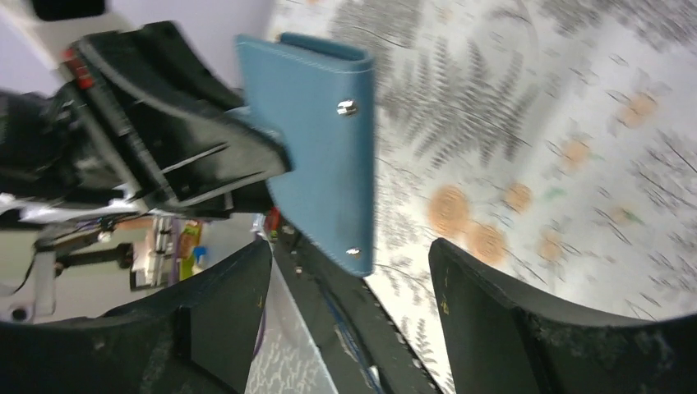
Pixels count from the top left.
Question: I want to know how far the spot at [332, 343] is from the camera.
Answer: 15.3 inches

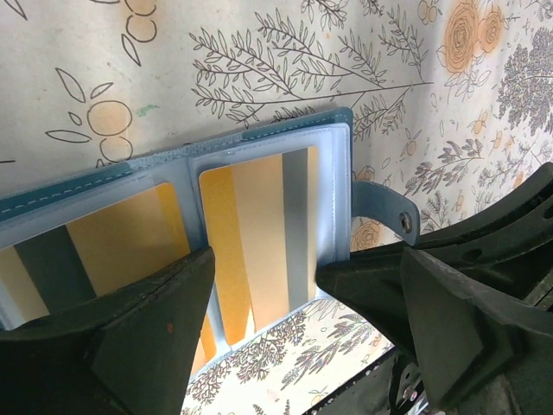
Question: I want to know how far the spot at [546, 326] is from the camera.
Answer: 2.6 inches

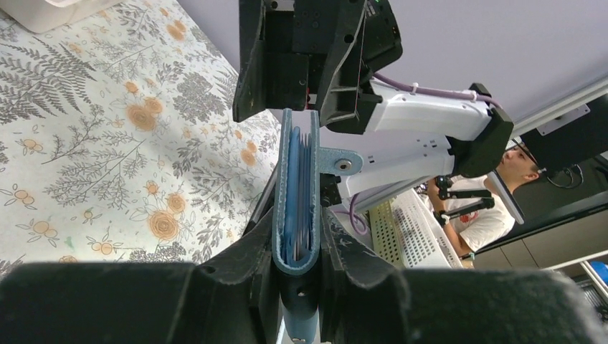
Question: I want to know how far the spot at [35, 174] is from the camera.
Answer: 12.2 inches

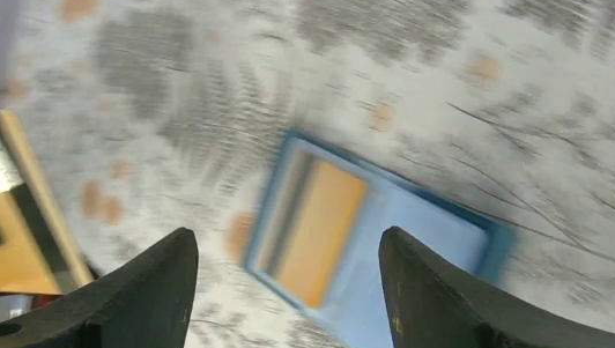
Question: I want to know how far the spot at [51, 190] is from the camera.
Answer: 21.0 inches

